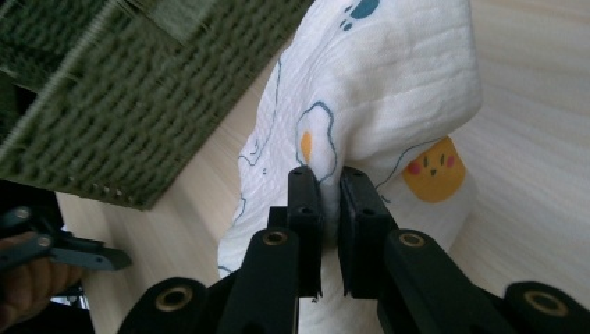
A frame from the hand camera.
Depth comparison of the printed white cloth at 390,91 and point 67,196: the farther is point 67,196.
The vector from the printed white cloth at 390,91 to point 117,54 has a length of 19.4 cm.
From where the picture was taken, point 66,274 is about 24.5 cm away.
